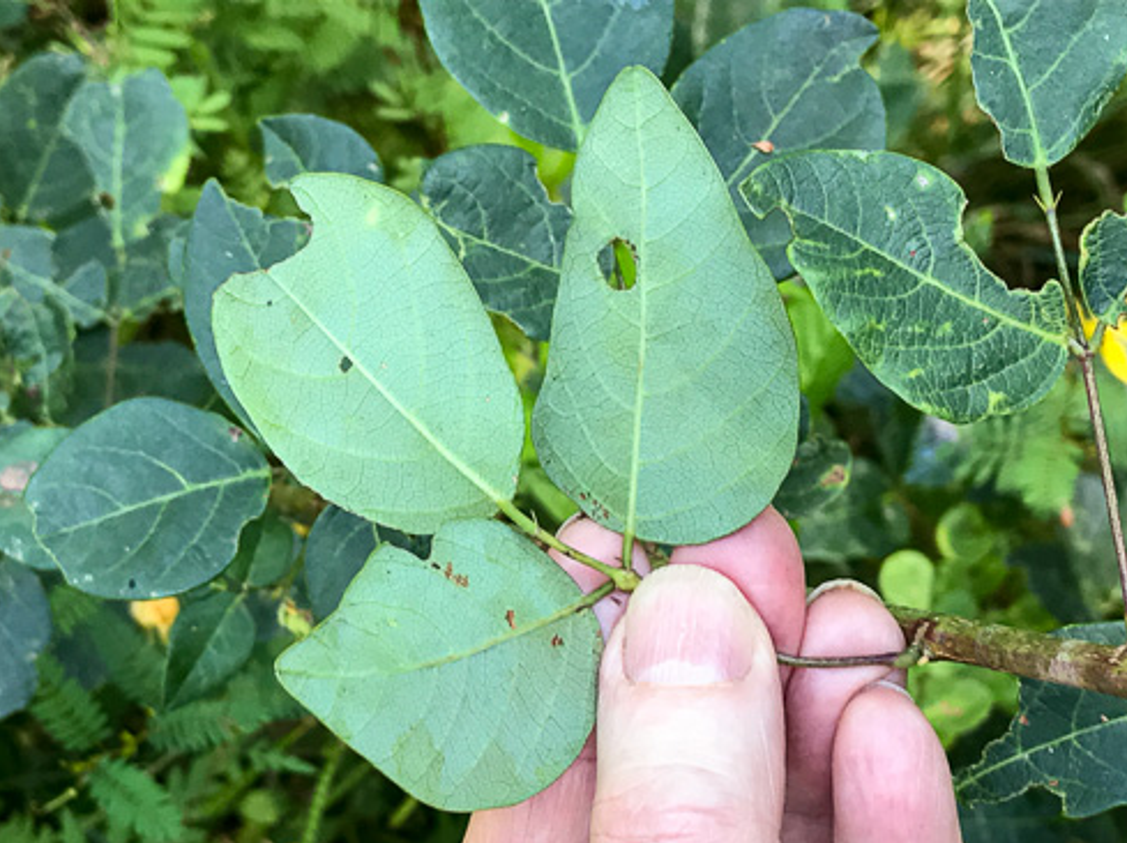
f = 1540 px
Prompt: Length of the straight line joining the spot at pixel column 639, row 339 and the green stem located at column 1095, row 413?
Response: The real-world distance between the spot at pixel column 639, row 339 and the green stem located at column 1095, row 413 is approximately 0.058 meters.

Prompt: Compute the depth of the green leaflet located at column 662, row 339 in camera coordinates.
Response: The camera is separated from the green leaflet located at column 662, row 339 by 0.182 meters.

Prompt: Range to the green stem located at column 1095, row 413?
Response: By my estimate, the green stem located at column 1095, row 413 is 0.189 meters from the camera.

